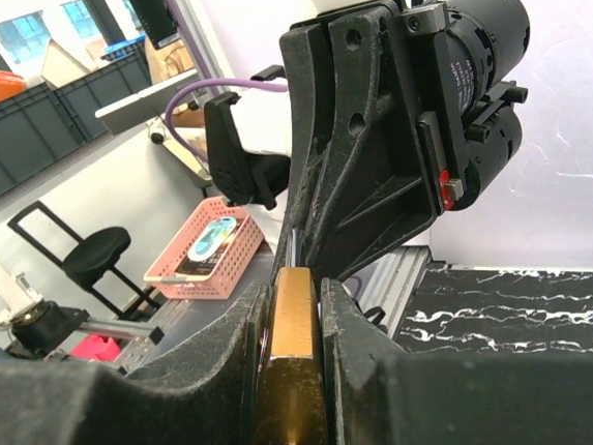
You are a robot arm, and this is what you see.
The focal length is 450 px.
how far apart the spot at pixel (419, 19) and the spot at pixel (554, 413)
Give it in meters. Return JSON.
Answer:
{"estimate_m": 0.173}
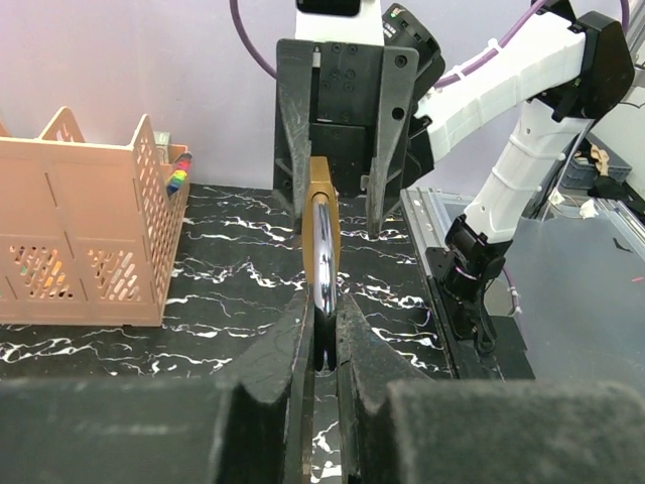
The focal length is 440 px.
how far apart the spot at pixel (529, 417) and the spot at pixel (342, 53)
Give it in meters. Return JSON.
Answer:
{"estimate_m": 0.275}
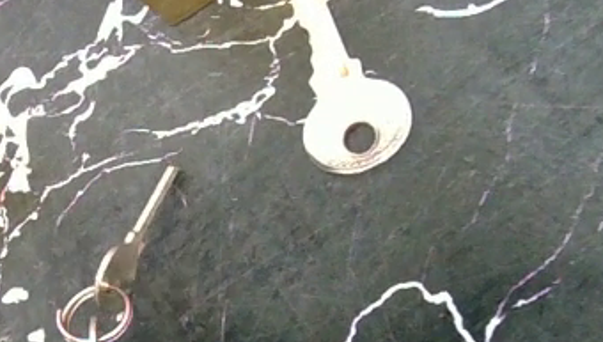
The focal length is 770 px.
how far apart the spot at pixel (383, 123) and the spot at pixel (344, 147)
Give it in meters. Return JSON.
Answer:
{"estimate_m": 0.008}
